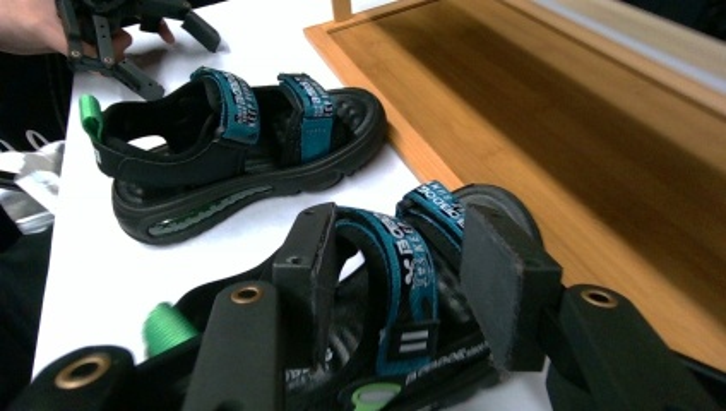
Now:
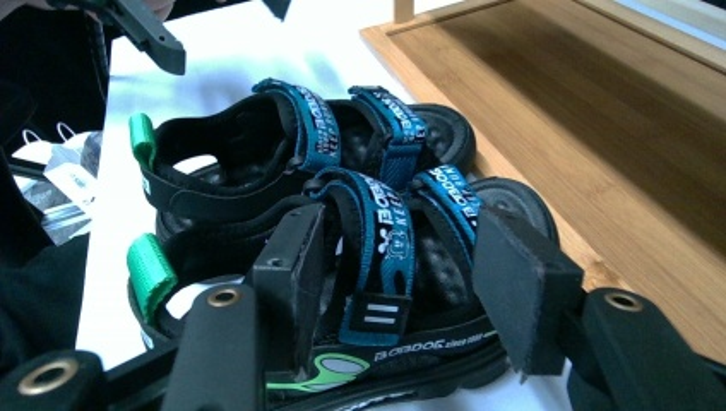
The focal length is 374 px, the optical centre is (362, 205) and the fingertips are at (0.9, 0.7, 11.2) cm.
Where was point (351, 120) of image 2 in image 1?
[283, 105]
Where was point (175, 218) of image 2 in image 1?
[126, 186]
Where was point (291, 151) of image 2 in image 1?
[217, 123]
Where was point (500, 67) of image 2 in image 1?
[422, 56]
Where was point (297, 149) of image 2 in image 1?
[221, 121]
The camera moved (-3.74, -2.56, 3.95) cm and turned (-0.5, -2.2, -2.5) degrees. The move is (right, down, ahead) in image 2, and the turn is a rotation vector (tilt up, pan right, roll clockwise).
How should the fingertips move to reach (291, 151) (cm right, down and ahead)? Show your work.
Same point in image 1: (217, 123)
Lens distortion: small
With the camera's turn undone = (217, 123) rotated by (0.5, 2.2, 2.5) degrees = (237, 115)
Shift in x = 237 - 291 = -54 px
Pixels from centre = 237 - 362 = -125 px
Depth = (focal length * move right - pixels from centre * move ahead) / shift = (374 * (-3.74) - (-125) * 3.95) / (-54) = (-1398.76 - (-493.75)) / (-54) = -905.01 / (-54) = 16.8 cm
Right of the camera = (x - centre x) * depth / focal length = (291 - 362) * 16.8 / 374 = -3.2 cm
Down from the camera = (y - centre y) * depth / focal length = (151 - 205) * 16.8 / 374 = -2.4 cm
Offset = (right, down, depth) - fingertips = (-3.2, -2.4, 16.8) - (0.9, 0.7, 11.2) = (-4.1, -3.1, 5.6) cm
Between the fingers? no
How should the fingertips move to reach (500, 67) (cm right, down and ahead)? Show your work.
Same point in image 1: (422, 56)
Lens distortion: small
With the camera's turn undone = (422, 56) rotated by (0.5, 2.2, 2.5) degrees = (444, 54)
Shift in x = 444 - 500 = -56 px
Pixels from centre = 444 - 362 = 82 px
Depth = (focal length * move right - pixels from centre * move ahead) / shift = (374 * (-3.74) - 82 * 3.95) / (-56) = (-1398.76 - 323.9) / (-56) = -1722.66 / (-56) = 30.8 cm
Right of the camera ~ 11.5 cm
Down from the camera ~ -11.4 cm
Offset = (right, down, depth) - fingertips = (11.5, -11.4, 30.8) - (0.9, 0.7, 11.2) = (10.6, -12.1, 19.6) cm
Between the fingers? no
